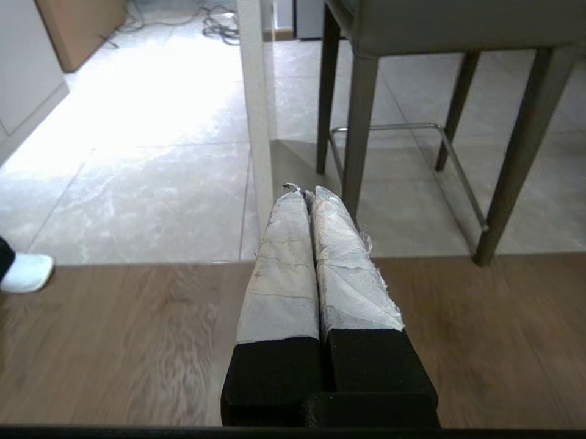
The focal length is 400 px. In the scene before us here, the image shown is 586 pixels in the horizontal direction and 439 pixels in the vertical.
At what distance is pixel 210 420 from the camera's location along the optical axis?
71.6cm

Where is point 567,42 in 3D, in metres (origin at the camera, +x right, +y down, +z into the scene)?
(0.431, -0.278, 0.646)

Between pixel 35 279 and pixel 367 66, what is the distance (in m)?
0.902

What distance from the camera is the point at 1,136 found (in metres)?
1.356

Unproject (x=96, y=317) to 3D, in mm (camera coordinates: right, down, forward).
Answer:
(-453, 227, 879)

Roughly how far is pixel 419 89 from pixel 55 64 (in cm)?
161.7

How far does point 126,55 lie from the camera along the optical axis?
2.184 metres

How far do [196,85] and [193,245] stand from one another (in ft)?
3.534

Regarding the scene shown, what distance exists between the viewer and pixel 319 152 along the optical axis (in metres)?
1.230

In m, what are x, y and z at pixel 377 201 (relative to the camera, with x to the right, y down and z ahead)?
(0.245, -0.053, 1.178)

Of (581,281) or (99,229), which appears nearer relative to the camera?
(581,281)

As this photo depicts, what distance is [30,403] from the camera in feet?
2.404

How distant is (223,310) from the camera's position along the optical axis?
0.895m

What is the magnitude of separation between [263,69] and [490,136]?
106.5 centimetres

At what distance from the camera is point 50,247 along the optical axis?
1.047m

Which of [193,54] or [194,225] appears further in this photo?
[193,54]

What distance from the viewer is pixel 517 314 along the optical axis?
88.5cm

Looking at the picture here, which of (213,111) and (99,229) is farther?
(213,111)

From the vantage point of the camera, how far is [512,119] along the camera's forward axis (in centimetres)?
154.1

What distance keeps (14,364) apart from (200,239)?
1.643ft

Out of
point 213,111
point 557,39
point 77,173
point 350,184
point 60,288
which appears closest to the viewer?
point 557,39

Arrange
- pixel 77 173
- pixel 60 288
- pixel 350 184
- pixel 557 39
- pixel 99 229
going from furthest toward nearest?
pixel 77 173 > pixel 99 229 > pixel 60 288 > pixel 350 184 > pixel 557 39

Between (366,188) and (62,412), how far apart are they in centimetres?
95.4
